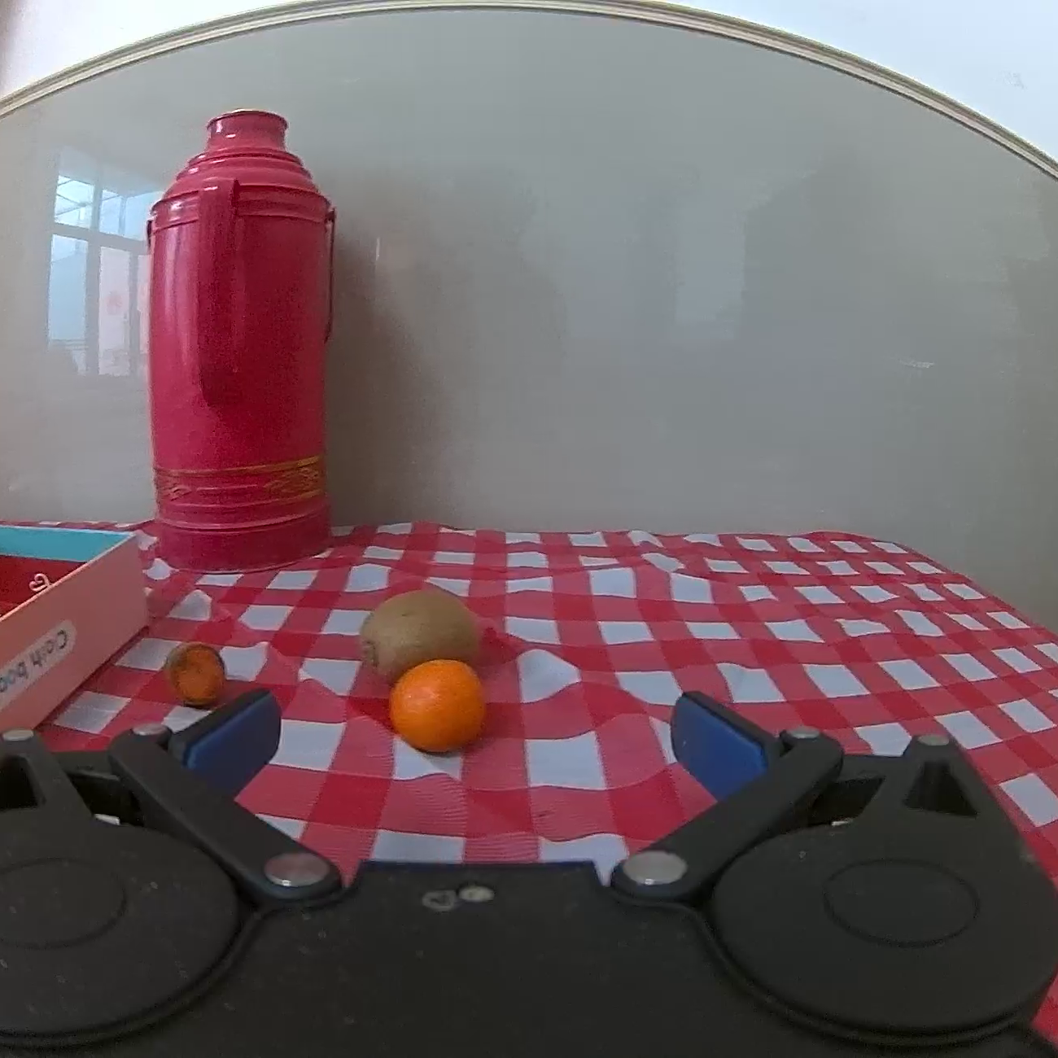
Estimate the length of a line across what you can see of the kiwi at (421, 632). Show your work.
True span ≈ 5.5 cm
Edges: (361, 647), (475, 619)
Apparent span = √((475 - 361)² + (647 - 619)²) = 117 px
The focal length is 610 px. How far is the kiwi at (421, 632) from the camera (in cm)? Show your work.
Depth = focal length · true span / apparent span = 610 · 5.5 / 117 = 28.7 cm
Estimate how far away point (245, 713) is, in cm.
11.1
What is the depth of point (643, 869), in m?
0.056
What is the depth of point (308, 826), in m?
0.192
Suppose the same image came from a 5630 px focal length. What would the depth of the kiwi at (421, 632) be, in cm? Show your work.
Depth = focal length · true span / apparent span = 5630 · 5.5 / 117 = 264.7 cm
